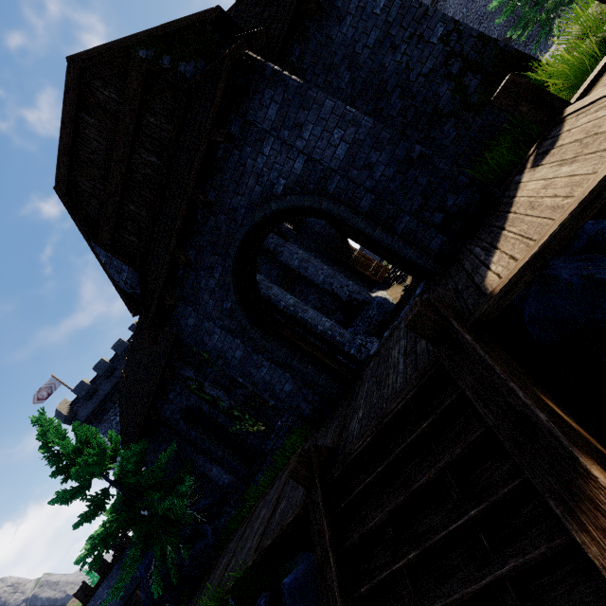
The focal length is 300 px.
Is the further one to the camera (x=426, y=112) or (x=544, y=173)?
(x=426, y=112)

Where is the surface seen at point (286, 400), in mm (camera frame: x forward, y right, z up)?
(7602, -416, -2435)

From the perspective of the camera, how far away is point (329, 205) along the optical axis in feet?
18.3

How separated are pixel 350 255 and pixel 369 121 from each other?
11849 mm

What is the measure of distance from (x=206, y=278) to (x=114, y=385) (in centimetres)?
2987

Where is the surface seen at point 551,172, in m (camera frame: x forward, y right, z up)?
(3.58, 2.94, 1.54)

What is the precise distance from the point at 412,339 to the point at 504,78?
648cm

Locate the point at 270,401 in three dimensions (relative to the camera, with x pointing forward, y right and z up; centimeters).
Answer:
(1152, -124, -376)

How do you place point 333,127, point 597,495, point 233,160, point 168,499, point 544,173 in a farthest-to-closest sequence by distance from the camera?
point 168,499 > point 233,160 > point 333,127 > point 544,173 > point 597,495

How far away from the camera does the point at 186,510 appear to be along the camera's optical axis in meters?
11.4

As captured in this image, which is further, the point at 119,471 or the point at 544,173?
the point at 119,471

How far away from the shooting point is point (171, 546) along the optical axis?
10.8 m

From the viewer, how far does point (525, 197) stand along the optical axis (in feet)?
12.8

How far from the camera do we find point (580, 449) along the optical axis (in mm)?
2002

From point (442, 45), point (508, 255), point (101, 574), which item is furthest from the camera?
point (101, 574)

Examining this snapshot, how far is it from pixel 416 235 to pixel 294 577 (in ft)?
18.2

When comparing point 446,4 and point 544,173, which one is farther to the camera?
point 446,4

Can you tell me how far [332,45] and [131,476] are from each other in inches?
629

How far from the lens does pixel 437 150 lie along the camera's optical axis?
24.6 feet

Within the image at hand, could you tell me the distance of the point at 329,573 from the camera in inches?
140

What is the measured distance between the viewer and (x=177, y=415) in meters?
13.8

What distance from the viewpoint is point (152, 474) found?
1199cm

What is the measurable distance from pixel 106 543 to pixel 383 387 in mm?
13370
